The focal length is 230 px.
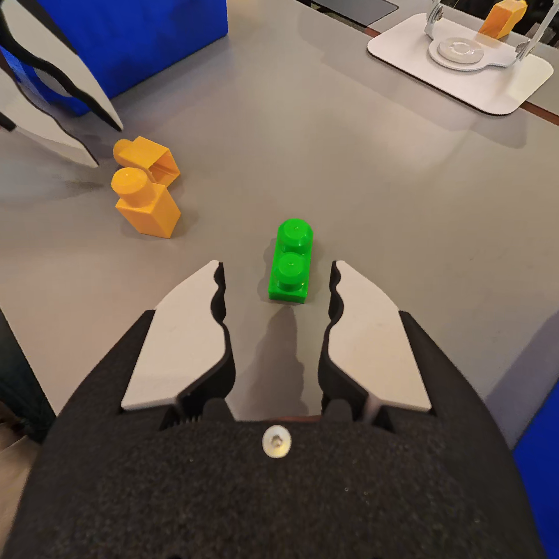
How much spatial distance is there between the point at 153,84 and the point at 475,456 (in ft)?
1.50

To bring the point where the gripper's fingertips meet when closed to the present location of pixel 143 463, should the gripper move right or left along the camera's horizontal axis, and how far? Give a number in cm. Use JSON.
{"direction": "left", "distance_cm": 2.6}

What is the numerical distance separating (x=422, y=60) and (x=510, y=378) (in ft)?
1.39

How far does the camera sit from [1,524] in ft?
0.64

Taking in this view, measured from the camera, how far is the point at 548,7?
1.00m

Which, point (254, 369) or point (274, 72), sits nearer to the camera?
point (254, 369)

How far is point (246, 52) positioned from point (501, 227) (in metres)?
0.41

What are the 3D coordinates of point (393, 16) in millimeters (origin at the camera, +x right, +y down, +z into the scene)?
(192, -443, 395)

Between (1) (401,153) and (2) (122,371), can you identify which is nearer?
(2) (122,371)

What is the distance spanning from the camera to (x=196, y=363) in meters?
0.07

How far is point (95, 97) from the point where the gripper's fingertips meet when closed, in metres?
0.24

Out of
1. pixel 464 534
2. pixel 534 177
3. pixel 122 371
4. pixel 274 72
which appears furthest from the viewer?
pixel 274 72

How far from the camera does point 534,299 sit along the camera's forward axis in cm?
20.3

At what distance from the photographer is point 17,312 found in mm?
197

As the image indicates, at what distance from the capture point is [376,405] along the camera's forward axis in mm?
61

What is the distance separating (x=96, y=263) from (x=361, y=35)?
0.50 metres

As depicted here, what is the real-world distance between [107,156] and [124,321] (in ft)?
0.66

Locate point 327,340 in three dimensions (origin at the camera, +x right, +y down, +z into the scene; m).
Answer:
(0.016, 0.020, 0.078)

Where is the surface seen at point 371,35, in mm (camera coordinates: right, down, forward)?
(149, -393, 379)

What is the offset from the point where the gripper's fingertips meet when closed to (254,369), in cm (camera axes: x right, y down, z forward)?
(-1.9, 7.9, 3.7)

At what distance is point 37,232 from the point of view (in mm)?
228

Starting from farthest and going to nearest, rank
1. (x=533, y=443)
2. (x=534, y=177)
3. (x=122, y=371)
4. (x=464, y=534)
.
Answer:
(x=534, y=177) > (x=533, y=443) > (x=122, y=371) > (x=464, y=534)

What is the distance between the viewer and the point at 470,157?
26.9 cm

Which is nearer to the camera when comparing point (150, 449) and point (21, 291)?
point (150, 449)

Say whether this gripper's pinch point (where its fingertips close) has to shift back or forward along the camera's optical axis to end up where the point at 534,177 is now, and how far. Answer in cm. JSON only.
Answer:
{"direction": "forward", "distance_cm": 11.4}

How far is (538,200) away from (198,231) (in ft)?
1.16

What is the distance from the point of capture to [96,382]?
64mm
